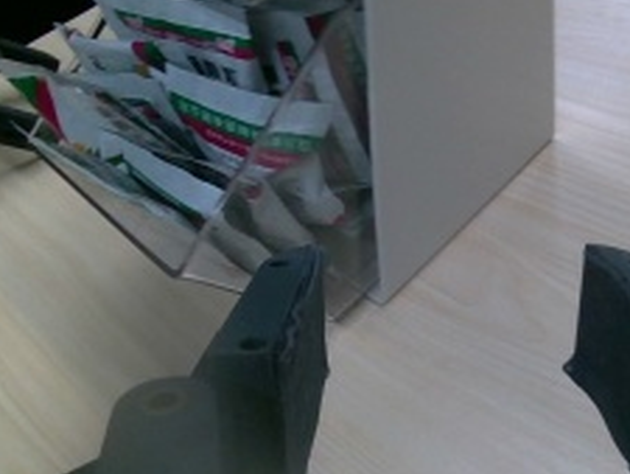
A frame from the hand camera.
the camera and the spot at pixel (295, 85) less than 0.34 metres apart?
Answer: Yes.
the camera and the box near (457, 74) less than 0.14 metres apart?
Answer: No.
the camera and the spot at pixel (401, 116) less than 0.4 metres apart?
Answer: Yes.
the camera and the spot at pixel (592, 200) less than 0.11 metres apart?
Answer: No.
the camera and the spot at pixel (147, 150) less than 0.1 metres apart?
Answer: No.
